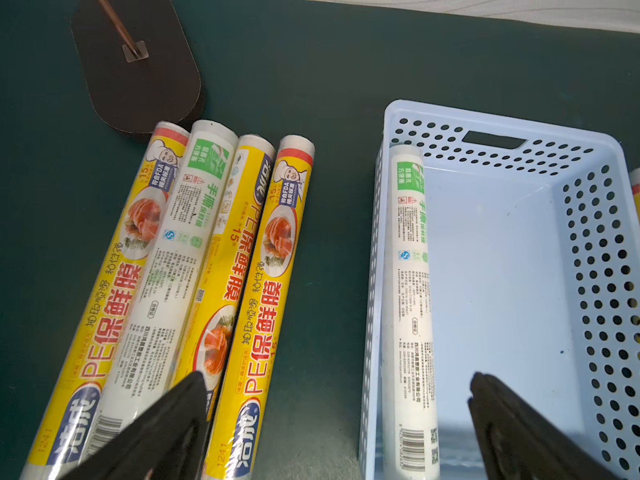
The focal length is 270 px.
In the approach direction, what's the distance between the fingertips and the light-blue basket at pixel (500, 121)?
Options: 0.329m | 0.225m | 0.105m | 0.154m
-> 0.225m
In which lateral direction, left or right, does the light-blue basket at pixel (500, 121) sit relative to the gripper?
Options: left | right
-> right
